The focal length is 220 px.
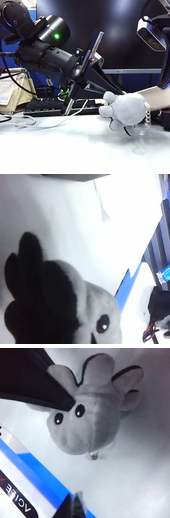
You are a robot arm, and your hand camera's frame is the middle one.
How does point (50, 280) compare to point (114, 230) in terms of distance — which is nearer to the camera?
point (50, 280)

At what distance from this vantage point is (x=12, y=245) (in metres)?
0.164

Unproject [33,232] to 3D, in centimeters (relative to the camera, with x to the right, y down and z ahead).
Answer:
(-4.0, -2.1, 18.0)

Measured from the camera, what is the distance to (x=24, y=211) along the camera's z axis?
0.172 metres

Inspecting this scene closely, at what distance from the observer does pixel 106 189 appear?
0.275 meters

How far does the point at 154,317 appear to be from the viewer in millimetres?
391

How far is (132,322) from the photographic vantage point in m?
0.346

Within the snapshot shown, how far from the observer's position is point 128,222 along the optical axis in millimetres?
332

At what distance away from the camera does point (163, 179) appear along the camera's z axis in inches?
19.06

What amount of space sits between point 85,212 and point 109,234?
5.6cm

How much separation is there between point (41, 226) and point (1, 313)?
7.2 cm

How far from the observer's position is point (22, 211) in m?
0.171

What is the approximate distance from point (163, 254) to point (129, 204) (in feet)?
2.255

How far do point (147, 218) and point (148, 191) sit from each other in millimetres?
53

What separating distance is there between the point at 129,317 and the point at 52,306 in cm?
26.2

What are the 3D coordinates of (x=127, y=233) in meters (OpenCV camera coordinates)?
(0.064, -0.038, 0.331)

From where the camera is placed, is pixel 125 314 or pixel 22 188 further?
pixel 125 314

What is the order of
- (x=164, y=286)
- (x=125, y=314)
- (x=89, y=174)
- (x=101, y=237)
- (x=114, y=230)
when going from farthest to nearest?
1. (x=164, y=286)
2. (x=125, y=314)
3. (x=114, y=230)
4. (x=101, y=237)
5. (x=89, y=174)

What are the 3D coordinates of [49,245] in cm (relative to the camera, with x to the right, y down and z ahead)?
(-3.0, -1.2, 19.5)

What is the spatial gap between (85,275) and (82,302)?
0.142 m

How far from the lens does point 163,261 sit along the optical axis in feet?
3.227

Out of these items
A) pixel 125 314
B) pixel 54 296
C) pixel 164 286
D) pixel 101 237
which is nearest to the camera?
pixel 54 296

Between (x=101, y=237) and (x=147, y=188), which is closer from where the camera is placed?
(x=101, y=237)
